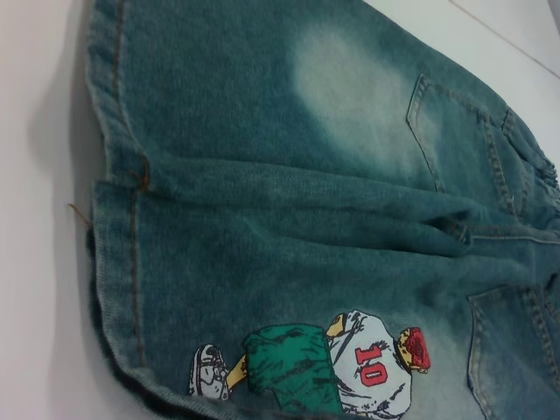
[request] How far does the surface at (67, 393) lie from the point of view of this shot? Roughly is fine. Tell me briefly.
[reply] Somewhere near 18 centimetres.
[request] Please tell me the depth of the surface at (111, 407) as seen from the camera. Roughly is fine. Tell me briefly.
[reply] Depth: 18 centimetres.
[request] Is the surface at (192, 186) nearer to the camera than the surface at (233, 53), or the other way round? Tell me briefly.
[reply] The surface at (192, 186) is nearer.
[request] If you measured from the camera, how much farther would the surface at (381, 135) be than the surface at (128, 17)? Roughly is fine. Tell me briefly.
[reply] My estimate is 13 centimetres.
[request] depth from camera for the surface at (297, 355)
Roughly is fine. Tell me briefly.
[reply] Somewhere near 24 centimetres.
